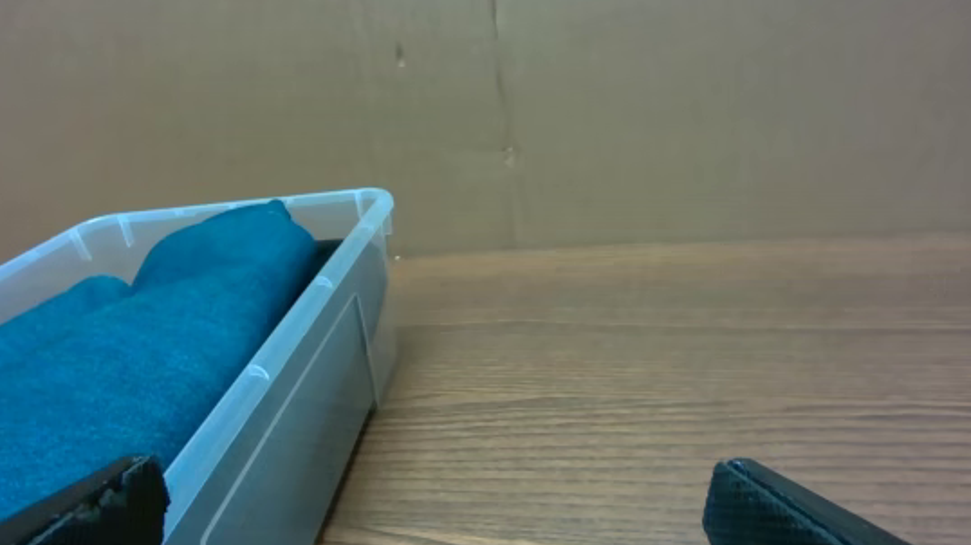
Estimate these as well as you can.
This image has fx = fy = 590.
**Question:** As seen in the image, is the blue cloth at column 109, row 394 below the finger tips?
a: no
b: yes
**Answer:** a

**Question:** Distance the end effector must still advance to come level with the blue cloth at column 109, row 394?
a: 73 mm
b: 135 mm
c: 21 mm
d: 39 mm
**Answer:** b

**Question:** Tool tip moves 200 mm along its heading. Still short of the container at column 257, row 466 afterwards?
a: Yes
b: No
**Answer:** b

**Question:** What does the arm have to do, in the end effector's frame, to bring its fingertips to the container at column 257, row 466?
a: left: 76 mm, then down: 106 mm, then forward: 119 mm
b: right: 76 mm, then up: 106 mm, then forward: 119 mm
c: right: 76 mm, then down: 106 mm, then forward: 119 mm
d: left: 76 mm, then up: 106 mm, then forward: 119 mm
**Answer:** a

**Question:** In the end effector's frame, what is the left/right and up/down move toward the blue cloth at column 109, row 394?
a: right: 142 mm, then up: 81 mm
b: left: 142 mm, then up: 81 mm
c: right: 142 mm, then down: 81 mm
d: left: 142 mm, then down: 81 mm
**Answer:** d

